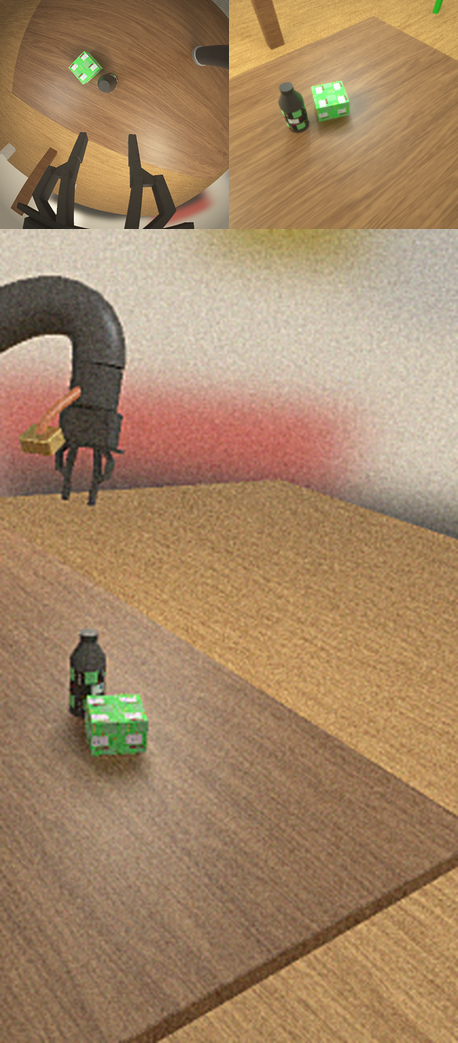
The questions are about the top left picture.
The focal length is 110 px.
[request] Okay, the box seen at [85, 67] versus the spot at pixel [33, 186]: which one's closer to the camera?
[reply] the box seen at [85, 67]
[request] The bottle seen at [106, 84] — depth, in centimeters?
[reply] 27.9 centimeters
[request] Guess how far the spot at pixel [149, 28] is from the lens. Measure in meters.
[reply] 0.308 meters
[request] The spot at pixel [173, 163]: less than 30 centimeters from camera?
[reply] no
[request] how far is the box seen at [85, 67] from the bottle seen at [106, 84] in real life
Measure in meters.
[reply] 0.130 meters
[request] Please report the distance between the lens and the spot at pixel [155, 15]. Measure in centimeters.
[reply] 28.0 centimeters
